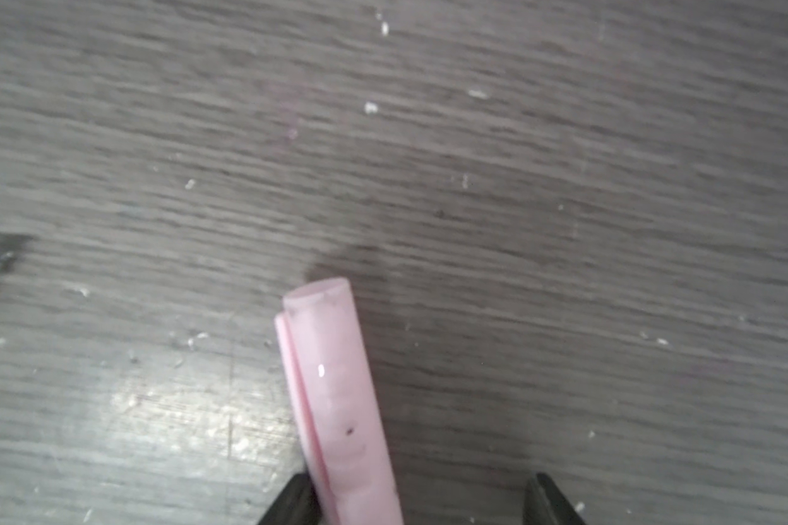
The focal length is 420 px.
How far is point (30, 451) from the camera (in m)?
0.095
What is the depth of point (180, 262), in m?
0.089
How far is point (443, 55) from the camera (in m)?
0.084
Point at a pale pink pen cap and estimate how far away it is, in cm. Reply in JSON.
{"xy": [322, 349], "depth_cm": 8.0}
